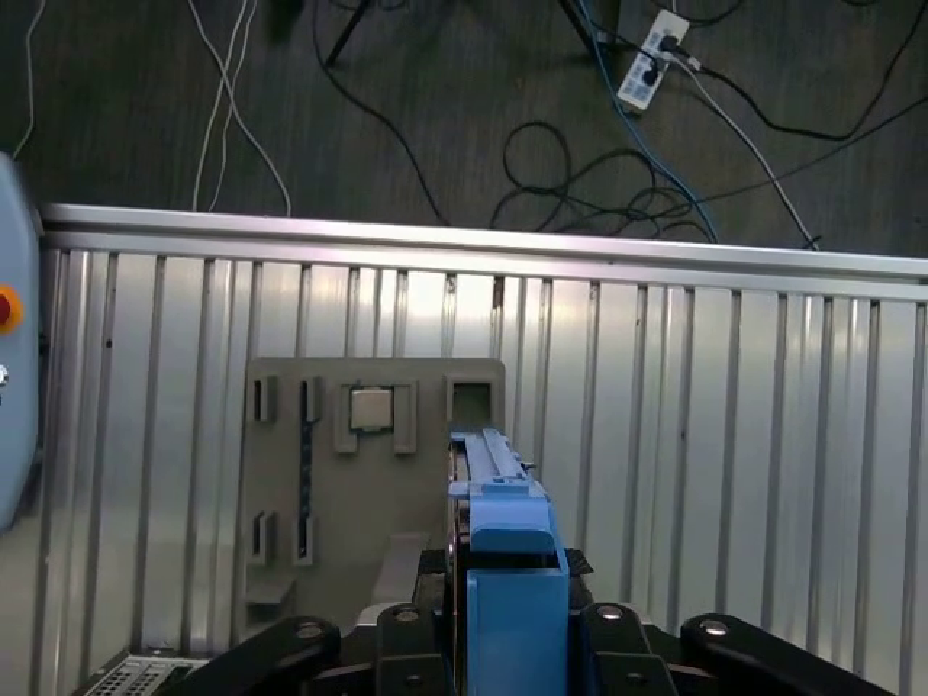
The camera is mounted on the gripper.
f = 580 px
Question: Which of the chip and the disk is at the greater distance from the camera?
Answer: chip

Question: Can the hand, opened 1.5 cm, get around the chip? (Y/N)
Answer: N

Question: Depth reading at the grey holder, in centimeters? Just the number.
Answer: 46.3

